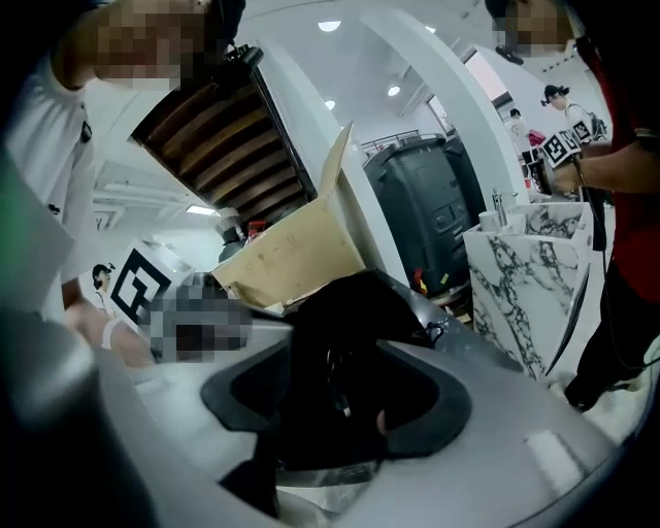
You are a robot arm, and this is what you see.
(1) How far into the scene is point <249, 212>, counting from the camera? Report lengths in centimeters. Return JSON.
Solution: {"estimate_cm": 210.8}
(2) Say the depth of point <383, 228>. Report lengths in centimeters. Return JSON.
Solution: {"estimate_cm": 72.3}
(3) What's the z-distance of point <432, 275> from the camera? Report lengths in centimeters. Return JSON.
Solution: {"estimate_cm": 83.1}
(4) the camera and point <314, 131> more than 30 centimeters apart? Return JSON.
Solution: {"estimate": true}
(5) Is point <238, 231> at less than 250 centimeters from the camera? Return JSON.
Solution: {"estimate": true}
